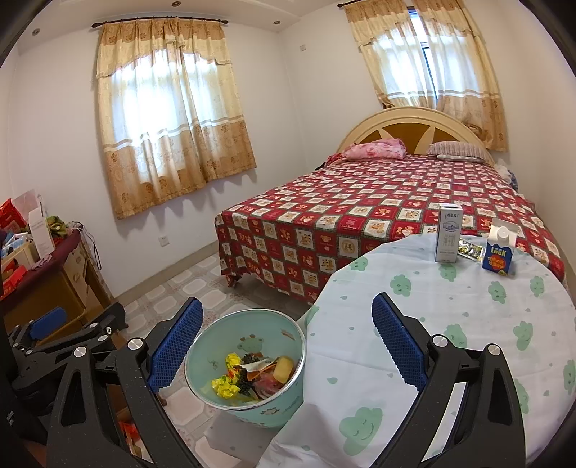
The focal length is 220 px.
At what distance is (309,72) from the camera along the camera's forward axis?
2.418 meters

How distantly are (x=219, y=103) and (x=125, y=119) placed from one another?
3.250 ft

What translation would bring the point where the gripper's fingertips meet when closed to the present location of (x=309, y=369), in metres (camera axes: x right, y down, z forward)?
(0.033, 0.150, 0.141)

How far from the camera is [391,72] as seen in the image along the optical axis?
1794mm

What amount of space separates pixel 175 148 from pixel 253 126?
103.1 centimetres

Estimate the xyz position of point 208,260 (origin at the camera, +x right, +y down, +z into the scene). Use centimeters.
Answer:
(-74.4, 23.9, 208.5)

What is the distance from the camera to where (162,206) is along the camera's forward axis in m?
1.757

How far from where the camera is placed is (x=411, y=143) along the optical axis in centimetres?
200.9

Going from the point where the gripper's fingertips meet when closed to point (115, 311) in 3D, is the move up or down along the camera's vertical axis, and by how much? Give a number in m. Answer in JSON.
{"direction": "down", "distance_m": 0.024}

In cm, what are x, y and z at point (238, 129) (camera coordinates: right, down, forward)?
(-49.8, -113.1, 213.7)

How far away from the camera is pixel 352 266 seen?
48.1 cm

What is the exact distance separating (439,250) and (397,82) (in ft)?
8.006

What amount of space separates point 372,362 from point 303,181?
143.3 cm

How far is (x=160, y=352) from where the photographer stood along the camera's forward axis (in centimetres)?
7.0

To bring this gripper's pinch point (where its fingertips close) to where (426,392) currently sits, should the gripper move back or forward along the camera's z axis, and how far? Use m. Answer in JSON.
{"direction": "back", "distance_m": 0.084}

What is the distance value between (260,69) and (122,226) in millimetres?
2458

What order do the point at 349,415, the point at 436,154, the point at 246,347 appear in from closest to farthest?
the point at 349,415 → the point at 246,347 → the point at 436,154

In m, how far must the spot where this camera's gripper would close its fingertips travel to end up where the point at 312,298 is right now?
0.930

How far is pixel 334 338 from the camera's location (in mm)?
313

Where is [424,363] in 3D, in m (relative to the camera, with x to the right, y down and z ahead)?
(0.053, 0.048, 0.061)

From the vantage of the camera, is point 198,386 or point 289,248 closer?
point 198,386

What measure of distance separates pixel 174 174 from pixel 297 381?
1885mm

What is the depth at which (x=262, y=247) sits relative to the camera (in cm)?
111.2

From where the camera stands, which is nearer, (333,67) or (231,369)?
(231,369)

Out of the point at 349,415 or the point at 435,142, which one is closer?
the point at 349,415

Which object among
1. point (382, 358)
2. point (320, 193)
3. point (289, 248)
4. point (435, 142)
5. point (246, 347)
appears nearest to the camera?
point (382, 358)

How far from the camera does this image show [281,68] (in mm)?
2525
